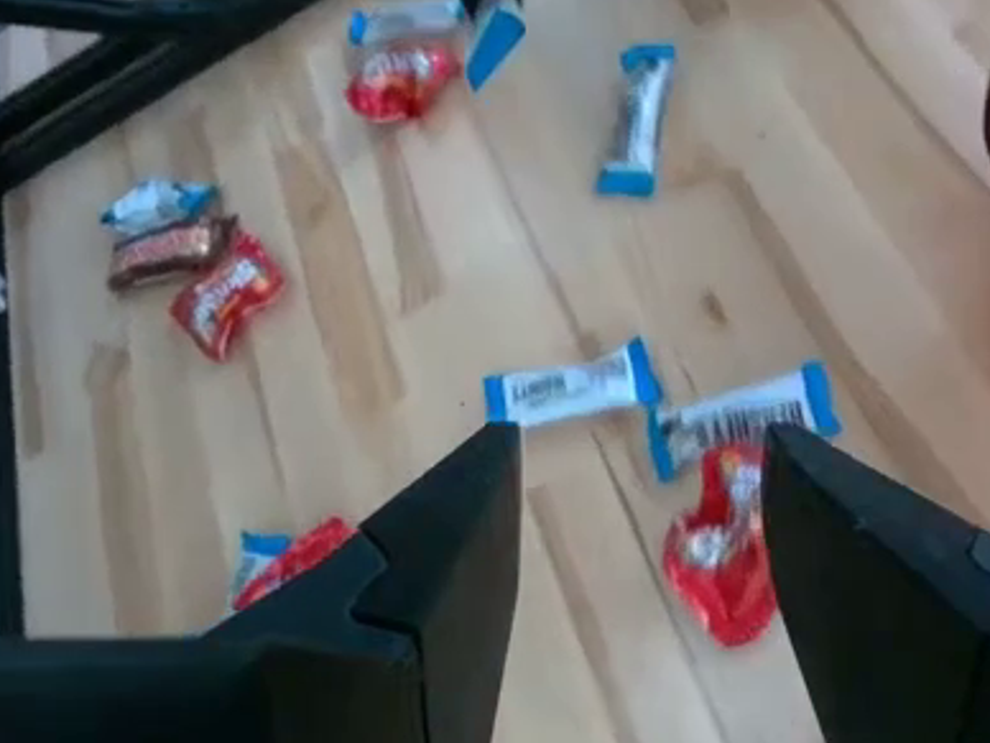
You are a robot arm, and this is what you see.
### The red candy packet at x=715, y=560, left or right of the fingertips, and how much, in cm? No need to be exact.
Around 5 centimeters to the right.

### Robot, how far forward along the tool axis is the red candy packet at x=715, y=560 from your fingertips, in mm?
213 millimeters in the pointing direction.

